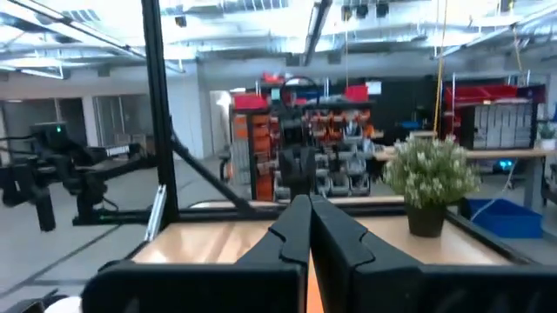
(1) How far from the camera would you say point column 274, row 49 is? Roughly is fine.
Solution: The z-distance from the camera to point column 274, row 49 is 4.8 metres.
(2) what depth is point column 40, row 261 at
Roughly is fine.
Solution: The distance between the camera and point column 40, row 261 comes out to 2.5 metres.
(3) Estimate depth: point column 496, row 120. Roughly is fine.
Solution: Point column 496, row 120 has a depth from the camera of 2.4 metres.
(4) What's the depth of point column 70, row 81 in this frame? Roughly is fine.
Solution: The distance from the camera to point column 70, row 81 is 4.8 metres.
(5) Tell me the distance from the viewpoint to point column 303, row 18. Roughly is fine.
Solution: Along the camera's viewing axis, point column 303, row 18 is 4.2 metres out.
